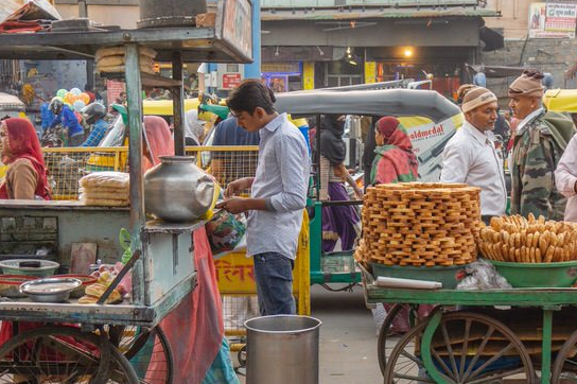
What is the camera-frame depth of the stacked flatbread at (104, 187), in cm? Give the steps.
Opposite edges: (78, 188), (129, 188)
True span across the view: about 29.3 cm
Apparent span = 129 - 78 = 51 px
Focal length: about 890 px
Distance = focal length * true span / apparent span = 890 * 29.3 / 51 = 511.3 cm
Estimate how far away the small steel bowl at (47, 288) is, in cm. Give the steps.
Opposite edges: (19, 288), (80, 288)
True span across the view: about 29.5 cm
Apparent span = 80 - 19 = 61 px
Distance = focal length * true span / apparent span = 890 * 29.5 / 61 = 430.4 cm
